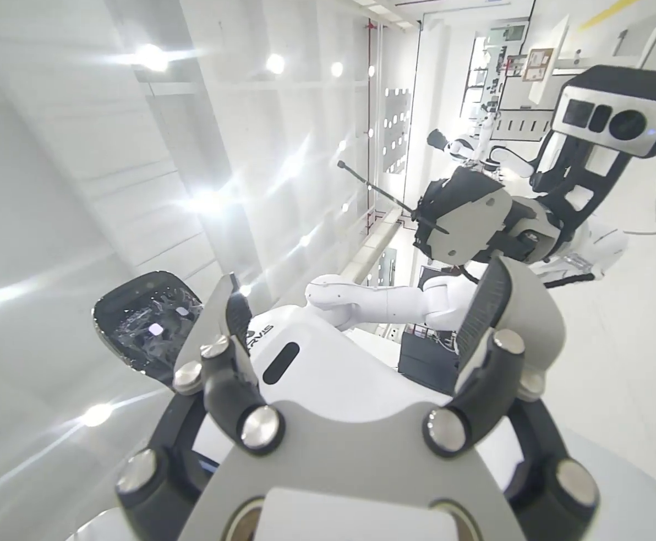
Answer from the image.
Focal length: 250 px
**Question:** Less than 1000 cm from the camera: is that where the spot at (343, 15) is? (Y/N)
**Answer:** Y

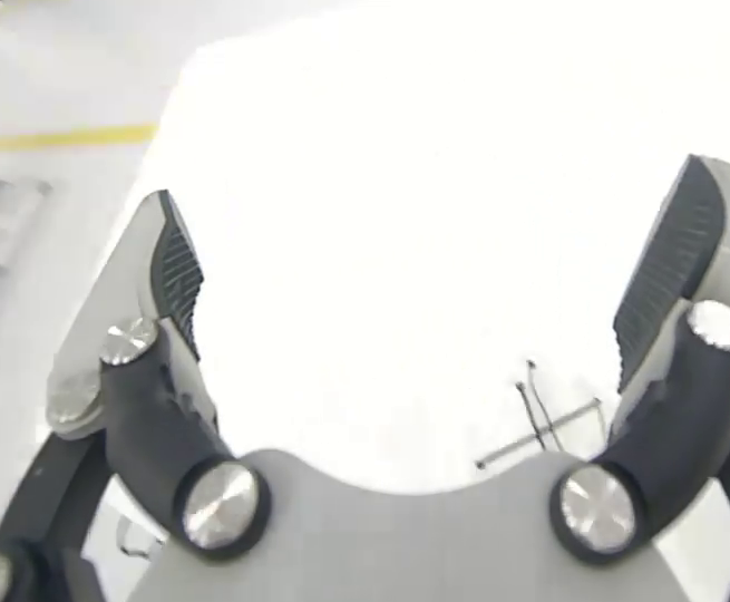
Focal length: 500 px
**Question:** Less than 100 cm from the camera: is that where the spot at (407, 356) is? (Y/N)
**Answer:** Y

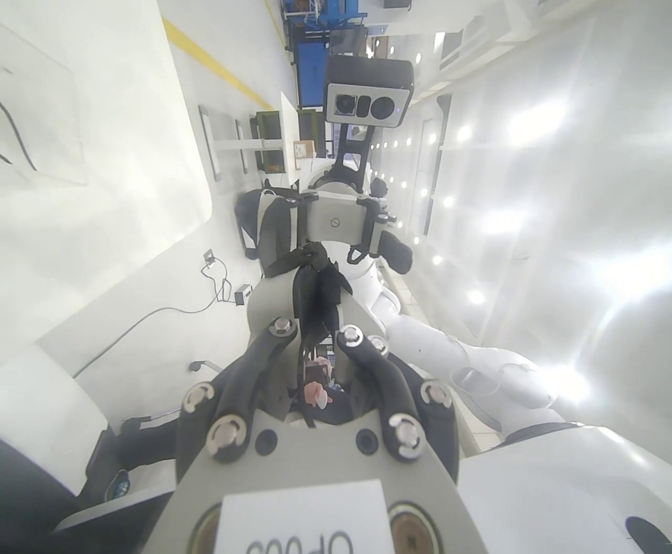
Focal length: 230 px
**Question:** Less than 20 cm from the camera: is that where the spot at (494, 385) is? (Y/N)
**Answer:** N

